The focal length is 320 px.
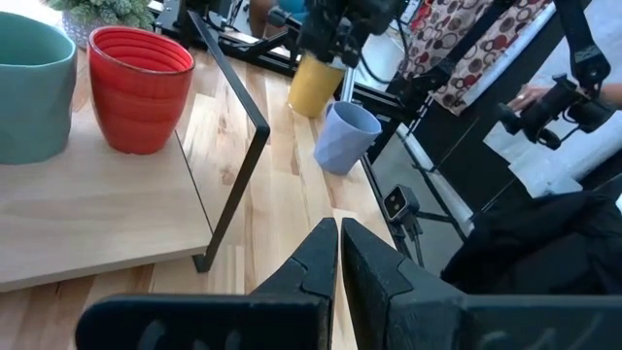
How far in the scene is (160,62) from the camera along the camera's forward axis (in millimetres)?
325

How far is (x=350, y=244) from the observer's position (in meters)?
0.09

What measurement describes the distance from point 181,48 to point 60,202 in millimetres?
181

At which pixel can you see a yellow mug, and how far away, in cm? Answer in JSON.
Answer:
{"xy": [315, 83], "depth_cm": 61.4}

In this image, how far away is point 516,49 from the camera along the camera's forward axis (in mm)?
2157

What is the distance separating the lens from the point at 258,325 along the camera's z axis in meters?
0.04

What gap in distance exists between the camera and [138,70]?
260mm

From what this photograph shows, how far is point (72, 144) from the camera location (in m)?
0.31

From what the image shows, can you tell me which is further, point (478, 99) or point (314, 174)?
point (478, 99)

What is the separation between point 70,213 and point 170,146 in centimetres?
12.9

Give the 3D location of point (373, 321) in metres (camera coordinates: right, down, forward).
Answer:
(0.014, 0.032, 0.070)

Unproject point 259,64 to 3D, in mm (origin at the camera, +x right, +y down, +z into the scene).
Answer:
(-128, -271, 753)

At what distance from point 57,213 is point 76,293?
67 millimetres

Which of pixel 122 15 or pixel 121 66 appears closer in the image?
pixel 121 66

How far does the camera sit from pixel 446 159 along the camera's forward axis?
8.617ft

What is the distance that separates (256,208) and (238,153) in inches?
4.34

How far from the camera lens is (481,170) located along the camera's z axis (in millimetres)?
2289
